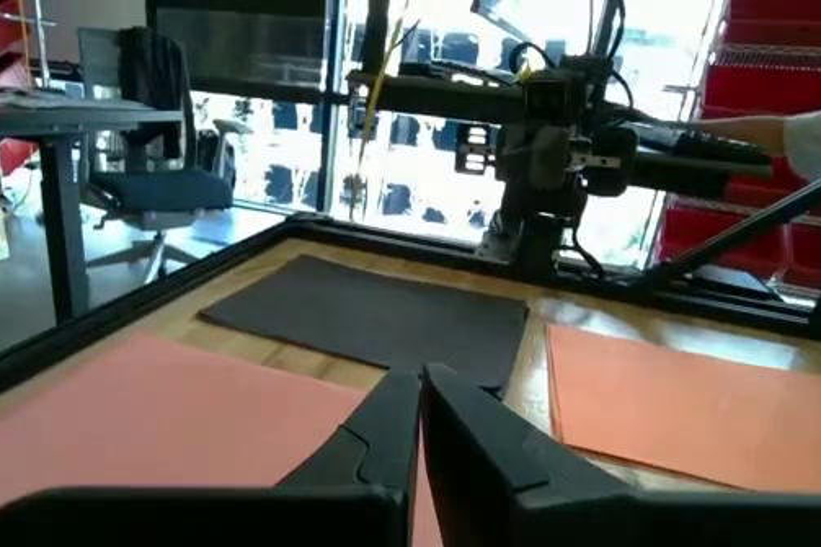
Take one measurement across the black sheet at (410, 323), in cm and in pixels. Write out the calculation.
Real span ≈ 30.1 cm
Opposite edges: (249, 285), (516, 349)
Span in pixels = √((516 − 249)² + (349 − 285)²) = 275 px
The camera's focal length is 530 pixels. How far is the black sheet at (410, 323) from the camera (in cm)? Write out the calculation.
Distance from the camera = focal length × real span ÷ span in pixels = 530 × 30.1 ÷ 275 = 58.0 cm
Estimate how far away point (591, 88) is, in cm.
63.5
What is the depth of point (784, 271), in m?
2.25
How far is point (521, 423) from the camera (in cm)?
7.6
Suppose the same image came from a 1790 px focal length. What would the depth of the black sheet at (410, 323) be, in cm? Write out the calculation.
Distance from the camera = focal length × real span ÷ span in pixels = 1790 × 30.1 ÷ 275 = 195.9 cm
